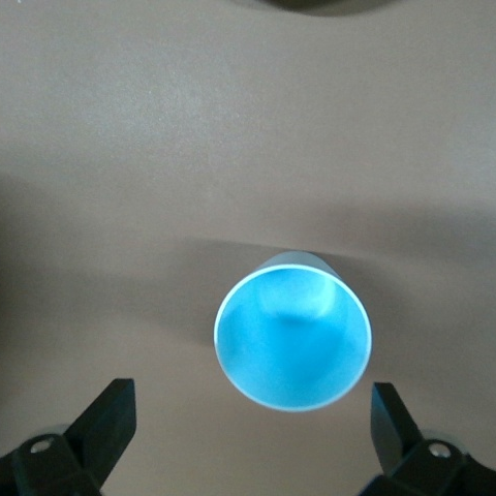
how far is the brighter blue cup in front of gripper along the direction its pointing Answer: In the pointing direction, the distance still to close between the jaws and the brighter blue cup is 0.107 metres.
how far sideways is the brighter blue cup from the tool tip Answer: The left/right gap between the gripper fingers and the brighter blue cup measures 0.019 metres to the right.
